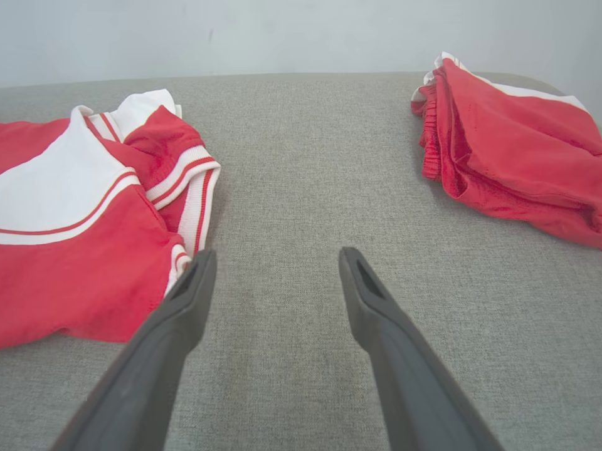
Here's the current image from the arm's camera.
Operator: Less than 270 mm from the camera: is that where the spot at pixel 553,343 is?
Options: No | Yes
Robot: Yes
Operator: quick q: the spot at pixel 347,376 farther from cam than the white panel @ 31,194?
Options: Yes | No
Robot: No
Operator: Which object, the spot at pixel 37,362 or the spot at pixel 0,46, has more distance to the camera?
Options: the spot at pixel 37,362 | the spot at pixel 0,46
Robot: the spot at pixel 0,46
